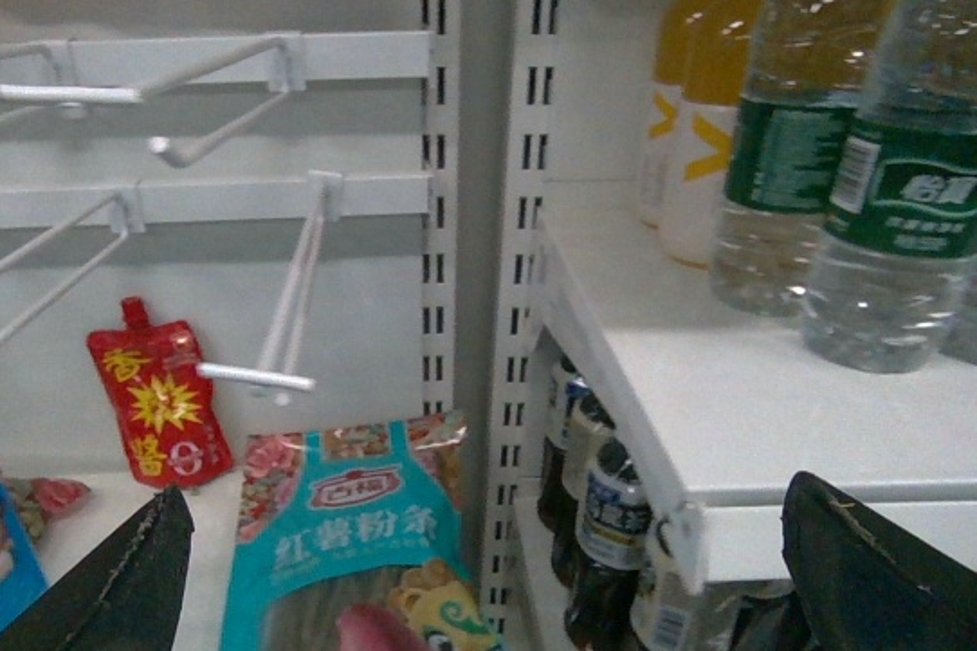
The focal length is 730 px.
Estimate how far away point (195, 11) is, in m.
0.47
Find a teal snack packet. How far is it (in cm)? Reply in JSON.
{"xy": [346, 630], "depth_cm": 45.5}
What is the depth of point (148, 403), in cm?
61.8
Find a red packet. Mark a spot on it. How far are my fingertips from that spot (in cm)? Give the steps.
Where the fingertips would meet: pixel (478, 524), depth ≈ 10.0 cm
Red packet: pixel (157, 404), depth ≈ 62.0 cm
Forward = object depth - fingertip depth = 62.0 - 10.0 = 52.0 cm
Right of the fingertips ≈ -23.0 cm
Down from the fingertips ≈ 1.5 cm
Total distance = √(forward² + right² + down²) = √(52.0² + (-23.0)² + 1.5²) = 56.9 cm
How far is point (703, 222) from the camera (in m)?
0.44
